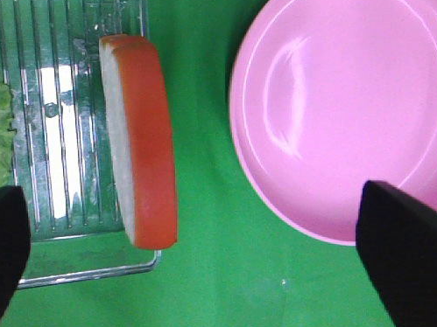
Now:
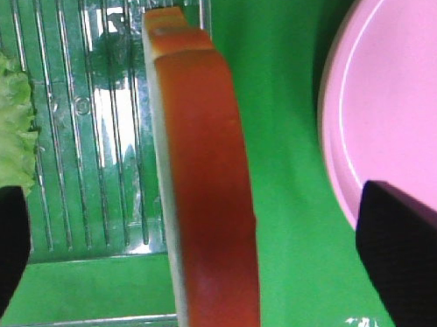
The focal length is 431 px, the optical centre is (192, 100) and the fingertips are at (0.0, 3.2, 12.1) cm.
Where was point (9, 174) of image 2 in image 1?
out of view
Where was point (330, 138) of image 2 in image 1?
[236, 119]
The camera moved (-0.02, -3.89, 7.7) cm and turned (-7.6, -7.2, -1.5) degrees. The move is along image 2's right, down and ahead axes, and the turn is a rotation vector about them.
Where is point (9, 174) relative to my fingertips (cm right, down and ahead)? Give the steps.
In image 1: out of view, so can't triangulate
Depth ≈ 23.2 cm
Right of the camera = (x - centre x) * depth / focal length = (9 - 192) * 23.2 / 431 = -9.9 cm
Down from the camera = (y - centre y) * depth / focal length = (174 - 100) * 23.2 / 431 = 4.0 cm
Offset = (right, down, depth) - fingertips = (-9.9, 4.0, 23.2) - (0.0, 3.2, 12.1) = (-9.9, 0.8, 11.1) cm
If I closed now, would that point be between the fingertips? no
